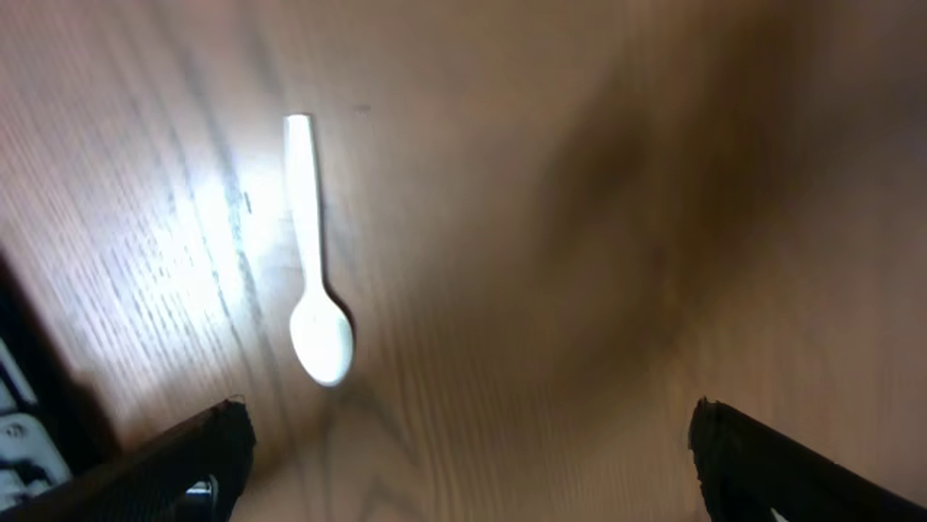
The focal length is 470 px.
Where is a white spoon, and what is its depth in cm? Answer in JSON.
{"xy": [320, 325], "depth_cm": 29.6}
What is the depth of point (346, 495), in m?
0.34
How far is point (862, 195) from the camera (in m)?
0.29
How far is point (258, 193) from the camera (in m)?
0.27
